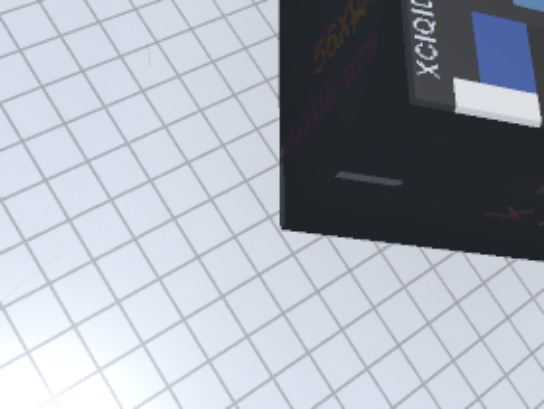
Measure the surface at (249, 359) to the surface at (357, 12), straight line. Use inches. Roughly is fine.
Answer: 3
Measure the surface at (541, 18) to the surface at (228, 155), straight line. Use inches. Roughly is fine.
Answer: 3
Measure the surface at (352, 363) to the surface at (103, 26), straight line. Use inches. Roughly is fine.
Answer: 4
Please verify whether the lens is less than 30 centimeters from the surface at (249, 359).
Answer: Yes.
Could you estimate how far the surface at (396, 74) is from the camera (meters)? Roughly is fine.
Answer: 0.15
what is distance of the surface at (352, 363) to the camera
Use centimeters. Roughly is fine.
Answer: 19
